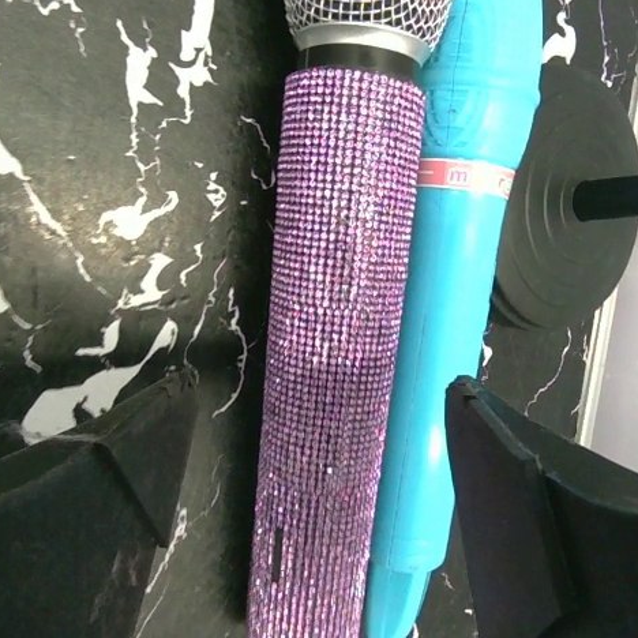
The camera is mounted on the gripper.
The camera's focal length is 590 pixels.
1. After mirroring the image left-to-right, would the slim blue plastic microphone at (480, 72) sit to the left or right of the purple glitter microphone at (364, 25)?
left
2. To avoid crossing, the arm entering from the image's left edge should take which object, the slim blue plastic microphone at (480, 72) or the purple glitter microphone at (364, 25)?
the purple glitter microphone
